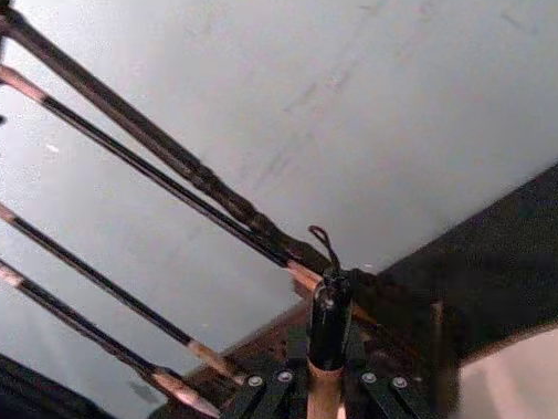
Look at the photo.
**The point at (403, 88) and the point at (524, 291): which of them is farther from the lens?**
The point at (403, 88)

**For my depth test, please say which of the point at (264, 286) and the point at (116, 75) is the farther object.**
The point at (264, 286)

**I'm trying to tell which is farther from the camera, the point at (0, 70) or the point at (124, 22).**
The point at (124, 22)

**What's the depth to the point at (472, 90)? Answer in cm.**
31.7 centimeters

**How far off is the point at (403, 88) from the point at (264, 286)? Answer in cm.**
30.8 centimeters

